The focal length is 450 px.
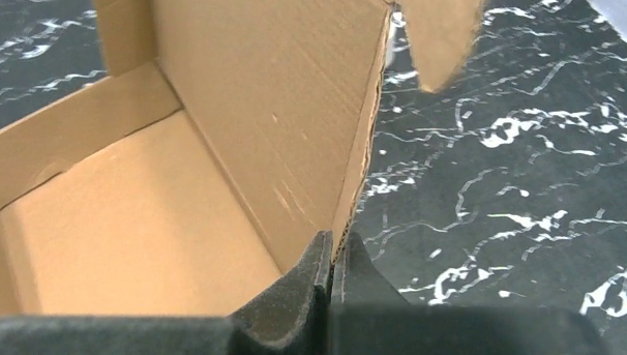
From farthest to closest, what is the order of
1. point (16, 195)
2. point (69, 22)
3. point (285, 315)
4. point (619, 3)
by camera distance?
point (69, 22) > point (619, 3) > point (16, 195) > point (285, 315)

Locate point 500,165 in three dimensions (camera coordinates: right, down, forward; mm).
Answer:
(164, -11, 378)

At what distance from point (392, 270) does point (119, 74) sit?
0.873 feet

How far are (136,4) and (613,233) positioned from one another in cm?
40.0

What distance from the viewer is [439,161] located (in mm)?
386

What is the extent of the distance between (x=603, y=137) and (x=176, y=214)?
0.379 meters

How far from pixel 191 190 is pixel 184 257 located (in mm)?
57

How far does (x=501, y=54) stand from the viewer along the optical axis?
17.28 inches

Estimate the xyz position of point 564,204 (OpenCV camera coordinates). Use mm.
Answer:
(210, 22, 354)

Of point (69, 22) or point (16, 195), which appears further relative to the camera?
point (69, 22)

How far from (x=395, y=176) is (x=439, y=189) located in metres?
0.039

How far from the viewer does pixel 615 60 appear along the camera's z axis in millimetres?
422

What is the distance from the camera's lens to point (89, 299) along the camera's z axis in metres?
0.351

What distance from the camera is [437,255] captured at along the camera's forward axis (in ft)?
1.134

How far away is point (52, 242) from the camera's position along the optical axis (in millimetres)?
377

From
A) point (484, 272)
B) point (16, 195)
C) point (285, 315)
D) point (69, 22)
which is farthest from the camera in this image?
point (69, 22)

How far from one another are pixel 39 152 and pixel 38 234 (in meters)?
0.066

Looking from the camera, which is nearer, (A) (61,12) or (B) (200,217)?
(B) (200,217)

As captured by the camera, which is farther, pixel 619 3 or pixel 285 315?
pixel 619 3

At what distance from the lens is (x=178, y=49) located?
32.2 centimetres

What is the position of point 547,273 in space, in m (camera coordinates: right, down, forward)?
(0.182, 0.075, 0.328)

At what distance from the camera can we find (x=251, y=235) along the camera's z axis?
35.7cm

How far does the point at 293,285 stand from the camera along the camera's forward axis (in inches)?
3.74
